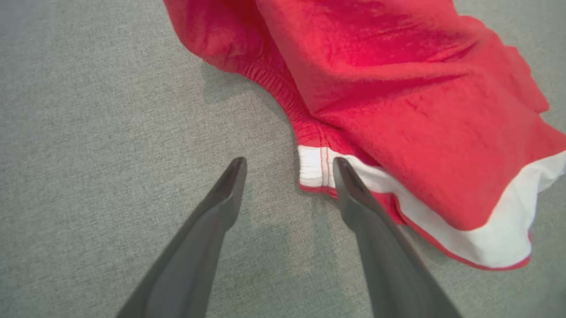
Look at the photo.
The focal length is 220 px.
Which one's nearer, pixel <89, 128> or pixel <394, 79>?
pixel <394, 79>
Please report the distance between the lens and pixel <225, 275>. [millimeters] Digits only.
131
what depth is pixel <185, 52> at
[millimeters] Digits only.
173
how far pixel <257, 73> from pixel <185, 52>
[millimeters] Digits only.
68
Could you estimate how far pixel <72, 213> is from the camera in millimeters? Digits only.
130
